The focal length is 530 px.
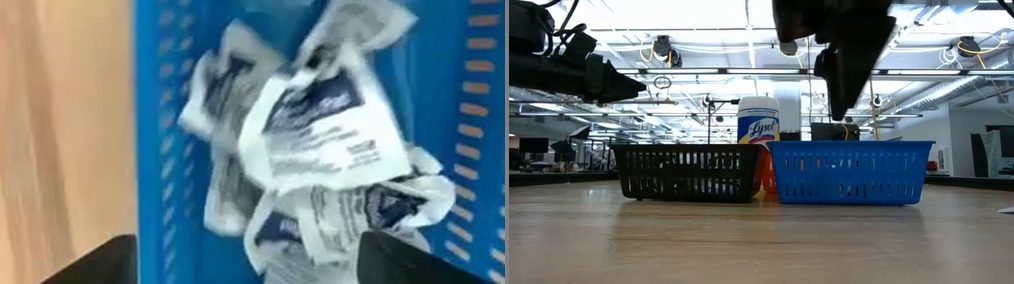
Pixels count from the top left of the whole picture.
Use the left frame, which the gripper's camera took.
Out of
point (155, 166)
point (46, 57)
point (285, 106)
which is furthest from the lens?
point (46, 57)

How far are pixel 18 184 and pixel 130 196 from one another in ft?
0.137

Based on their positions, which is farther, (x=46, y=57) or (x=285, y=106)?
(x=46, y=57)

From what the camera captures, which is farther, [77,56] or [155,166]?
[77,56]

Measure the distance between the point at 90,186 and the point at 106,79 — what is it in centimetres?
4.0

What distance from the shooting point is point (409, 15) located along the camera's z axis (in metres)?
0.180

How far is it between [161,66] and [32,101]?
0.236ft

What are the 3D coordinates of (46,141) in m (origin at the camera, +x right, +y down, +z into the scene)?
(-0.075, 0.000, 0.185)

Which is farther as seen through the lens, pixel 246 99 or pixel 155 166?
pixel 246 99

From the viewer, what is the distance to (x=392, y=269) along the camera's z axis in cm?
9.2

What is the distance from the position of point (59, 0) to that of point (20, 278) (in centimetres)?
10.5

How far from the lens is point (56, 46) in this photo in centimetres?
18.0

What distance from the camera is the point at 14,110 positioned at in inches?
7.19

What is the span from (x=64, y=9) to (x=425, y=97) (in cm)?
12.7

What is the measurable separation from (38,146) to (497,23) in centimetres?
15.6

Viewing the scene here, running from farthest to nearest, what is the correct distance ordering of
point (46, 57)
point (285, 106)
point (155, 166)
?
point (46, 57), point (285, 106), point (155, 166)

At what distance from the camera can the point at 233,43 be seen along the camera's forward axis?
173 mm

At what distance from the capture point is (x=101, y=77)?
0.182 meters

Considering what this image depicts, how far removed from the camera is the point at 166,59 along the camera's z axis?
0.142 metres

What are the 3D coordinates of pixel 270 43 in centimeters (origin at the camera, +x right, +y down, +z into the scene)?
(0.5, -3.3, 18.2)

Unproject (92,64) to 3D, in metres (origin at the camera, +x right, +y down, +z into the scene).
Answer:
(-0.056, -0.027, 0.181)

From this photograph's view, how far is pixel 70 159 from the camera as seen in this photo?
0.187m

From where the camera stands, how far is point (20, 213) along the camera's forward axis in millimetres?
190
